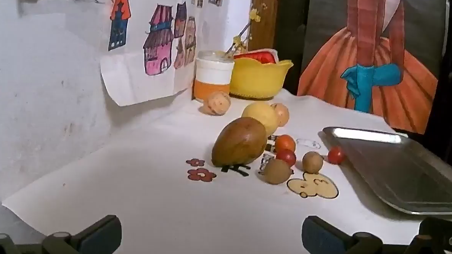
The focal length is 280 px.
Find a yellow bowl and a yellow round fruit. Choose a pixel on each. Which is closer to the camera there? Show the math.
Yellow bowl: pixel (256, 80), depth ≈ 64.4 cm
Yellow round fruit: pixel (261, 111), depth ≈ 41.0 cm
Compare the depths: 41.0 < 64.4
Answer: yellow round fruit
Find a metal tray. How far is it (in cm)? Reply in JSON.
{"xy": [402, 173], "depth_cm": 34.8}
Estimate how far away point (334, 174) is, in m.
0.33
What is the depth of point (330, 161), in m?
0.37
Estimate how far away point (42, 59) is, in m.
0.22
